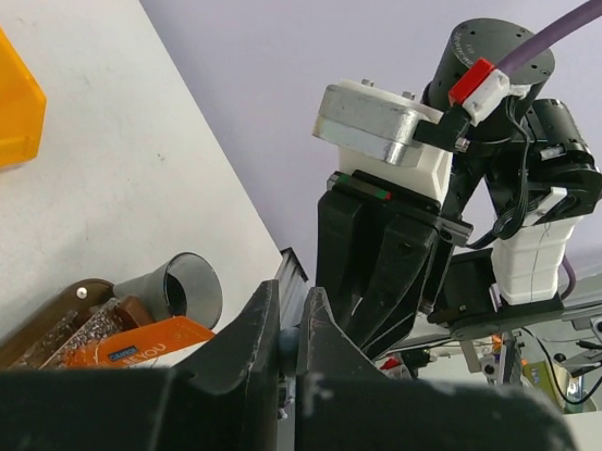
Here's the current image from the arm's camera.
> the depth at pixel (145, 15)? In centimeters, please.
74.2cm
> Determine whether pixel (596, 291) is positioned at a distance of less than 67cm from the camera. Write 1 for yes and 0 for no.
0
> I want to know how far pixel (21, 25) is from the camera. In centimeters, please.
50.6cm
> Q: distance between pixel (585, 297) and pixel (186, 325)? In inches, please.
33.0in
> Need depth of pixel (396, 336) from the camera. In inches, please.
10.4in
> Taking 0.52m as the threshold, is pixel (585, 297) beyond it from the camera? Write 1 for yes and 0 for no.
1
